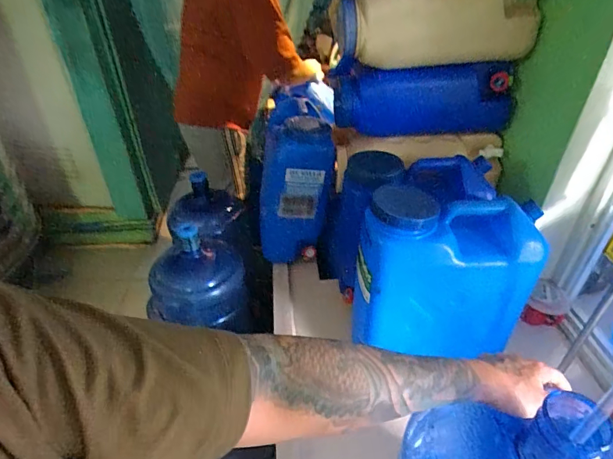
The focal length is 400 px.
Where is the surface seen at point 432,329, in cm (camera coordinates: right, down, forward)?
(24.9, 19.8, 78.4)

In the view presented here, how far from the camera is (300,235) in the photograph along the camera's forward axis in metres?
1.091

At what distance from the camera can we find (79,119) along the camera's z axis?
173.9 centimetres

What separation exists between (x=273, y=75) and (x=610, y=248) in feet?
3.375

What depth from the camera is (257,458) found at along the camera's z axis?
48.97 inches

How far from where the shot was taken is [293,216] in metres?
1.063

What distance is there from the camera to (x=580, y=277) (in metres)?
0.966

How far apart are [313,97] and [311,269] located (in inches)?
23.59

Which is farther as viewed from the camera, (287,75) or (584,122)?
(287,75)

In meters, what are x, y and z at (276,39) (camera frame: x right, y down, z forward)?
(-0.079, -0.500, 1.045)

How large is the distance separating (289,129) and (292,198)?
0.591 ft

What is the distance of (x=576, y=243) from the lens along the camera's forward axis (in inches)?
37.36

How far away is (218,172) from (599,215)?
1.107m

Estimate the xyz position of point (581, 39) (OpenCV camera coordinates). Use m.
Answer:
(0.622, -0.429, 0.897)

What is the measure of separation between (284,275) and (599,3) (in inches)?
38.69

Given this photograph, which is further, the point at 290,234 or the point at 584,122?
the point at 290,234

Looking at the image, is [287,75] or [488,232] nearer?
[488,232]

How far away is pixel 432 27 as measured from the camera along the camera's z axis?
2.963ft

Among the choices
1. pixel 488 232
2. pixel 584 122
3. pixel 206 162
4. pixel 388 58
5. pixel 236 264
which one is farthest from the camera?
pixel 206 162

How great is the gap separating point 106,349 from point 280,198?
0.808 meters

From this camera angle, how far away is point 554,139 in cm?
101.5

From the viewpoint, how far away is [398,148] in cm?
98.1

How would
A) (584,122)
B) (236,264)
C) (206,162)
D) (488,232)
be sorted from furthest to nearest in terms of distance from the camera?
(206,162) > (236,264) > (584,122) > (488,232)
